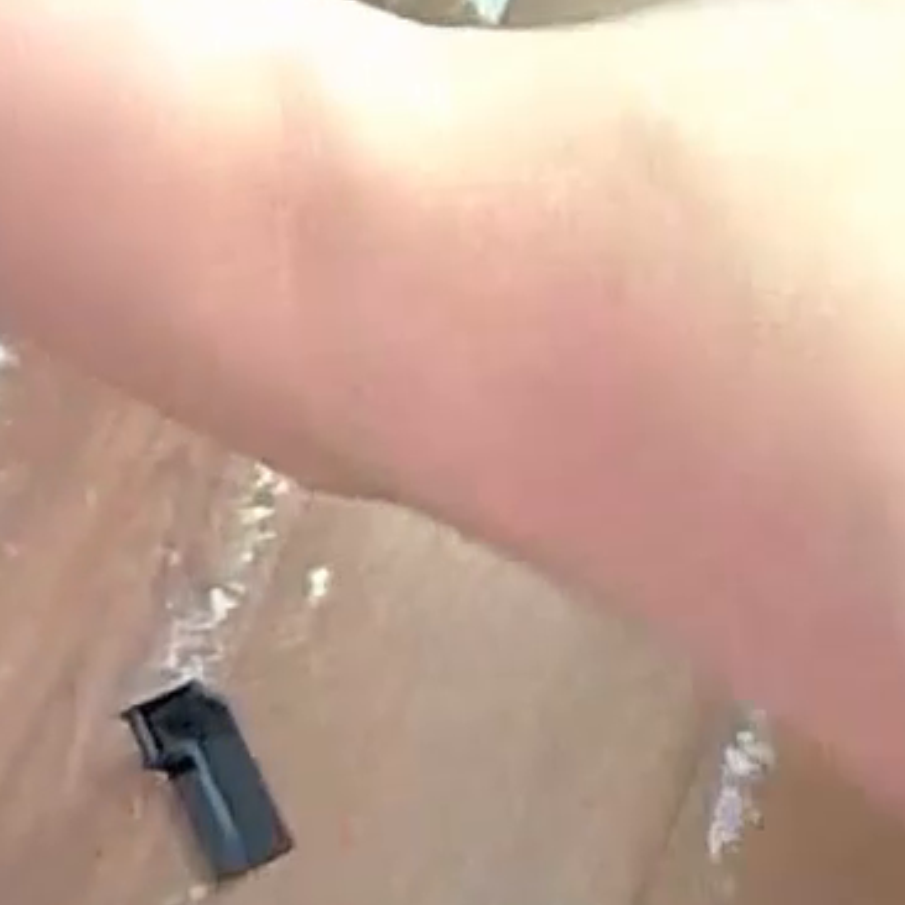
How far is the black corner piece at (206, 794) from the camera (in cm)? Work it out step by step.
Endpoints: (162, 691), (254, 873)
Actual size ≈ 6.5 cm
Apparent size = sqrt((254 - 162)^2 + (873 - 691)^2) = 204 px
Focal length ≈ 1590 px
Depth = focal length * actual size / apparent size = 1590 * 6.5 / 204 = 50.7 cm
